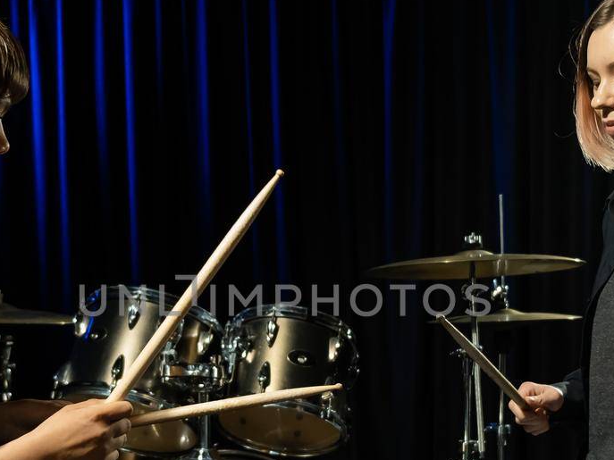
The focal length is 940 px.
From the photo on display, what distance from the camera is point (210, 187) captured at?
12.6 feet

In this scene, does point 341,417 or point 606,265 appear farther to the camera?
point 341,417

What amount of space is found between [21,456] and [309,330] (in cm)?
167

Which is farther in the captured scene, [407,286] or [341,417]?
[407,286]

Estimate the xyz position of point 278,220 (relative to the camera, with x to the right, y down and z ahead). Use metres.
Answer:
(-0.12, -0.04, 3.75)

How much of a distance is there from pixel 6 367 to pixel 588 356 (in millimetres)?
2259

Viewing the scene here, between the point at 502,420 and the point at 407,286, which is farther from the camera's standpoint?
the point at 407,286

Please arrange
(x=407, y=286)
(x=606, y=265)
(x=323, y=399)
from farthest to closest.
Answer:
(x=407, y=286), (x=323, y=399), (x=606, y=265)

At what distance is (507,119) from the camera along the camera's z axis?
358 cm

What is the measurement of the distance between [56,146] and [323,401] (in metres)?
2.08

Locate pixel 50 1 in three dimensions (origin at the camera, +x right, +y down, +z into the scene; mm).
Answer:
(-1121, -994, 4141)

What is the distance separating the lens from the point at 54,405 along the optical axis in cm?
138

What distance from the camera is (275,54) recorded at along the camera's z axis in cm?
381

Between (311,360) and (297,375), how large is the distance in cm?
6

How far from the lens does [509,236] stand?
3.53 metres

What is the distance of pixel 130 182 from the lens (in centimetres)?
394

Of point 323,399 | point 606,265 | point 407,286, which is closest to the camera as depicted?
point 606,265

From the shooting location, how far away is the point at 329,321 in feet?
8.89

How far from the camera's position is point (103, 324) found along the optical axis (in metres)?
2.71

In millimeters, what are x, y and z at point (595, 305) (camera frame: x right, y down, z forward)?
(489, 128, 1599)

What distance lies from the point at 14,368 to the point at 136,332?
1.27 meters

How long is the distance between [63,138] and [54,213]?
332 mm

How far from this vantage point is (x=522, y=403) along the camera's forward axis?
5.20 feet
